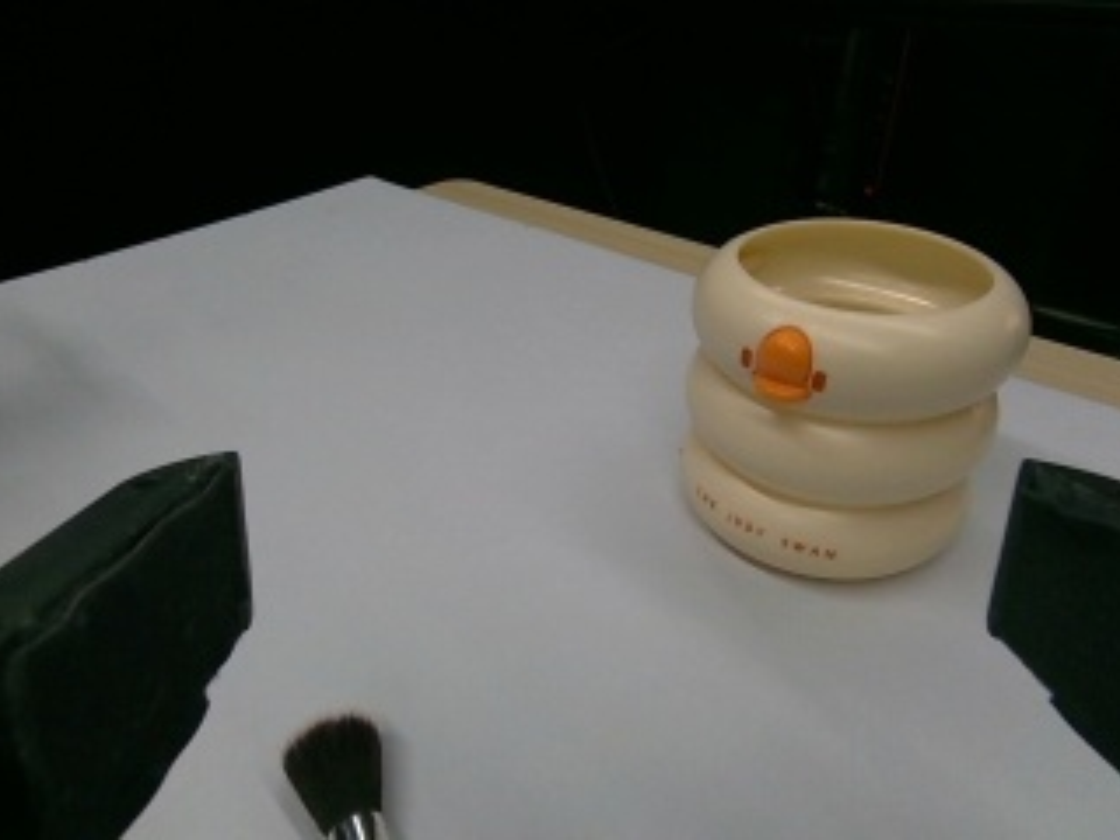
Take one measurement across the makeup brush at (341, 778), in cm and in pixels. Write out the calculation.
Physical span ≈ 2.3 cm
Opposite edges: (293, 782), (380, 775)
Span in the image = √((380 − 293)² + (782 − 775)²) = 87 px
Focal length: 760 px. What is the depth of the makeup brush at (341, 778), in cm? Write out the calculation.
Distance = focal length × physical span ÷ span in the image = 760 × 2.3 ÷ 87 = 20.1 cm
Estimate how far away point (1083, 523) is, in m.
0.076
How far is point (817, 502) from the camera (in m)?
0.241
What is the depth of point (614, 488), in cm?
30.7
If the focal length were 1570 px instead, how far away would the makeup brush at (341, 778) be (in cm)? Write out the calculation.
Distance = focal length × physical span ÷ span in the image = 1570 × 2.3 ÷ 87 = 41.5 cm
